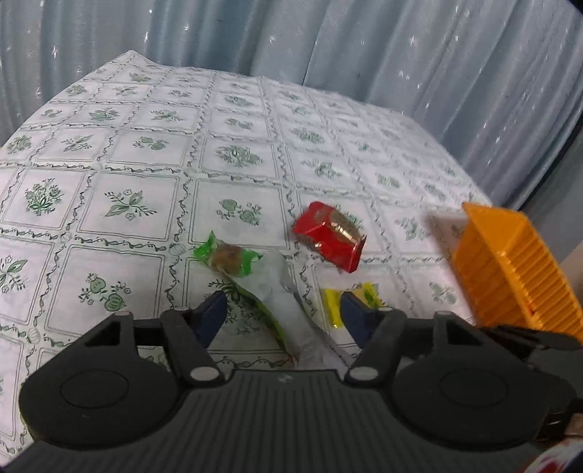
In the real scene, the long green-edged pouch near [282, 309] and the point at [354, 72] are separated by 686 millimeters, point to point.
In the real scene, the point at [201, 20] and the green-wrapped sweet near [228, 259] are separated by 596 millimeters, point to point.
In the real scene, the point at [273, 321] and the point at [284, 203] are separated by 124 millimeters, point to point.
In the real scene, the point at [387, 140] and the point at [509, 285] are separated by 354 millimeters, point to point.
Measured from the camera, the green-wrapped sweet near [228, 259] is 193 millimeters away.
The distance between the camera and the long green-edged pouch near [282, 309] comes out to 190 millimeters.
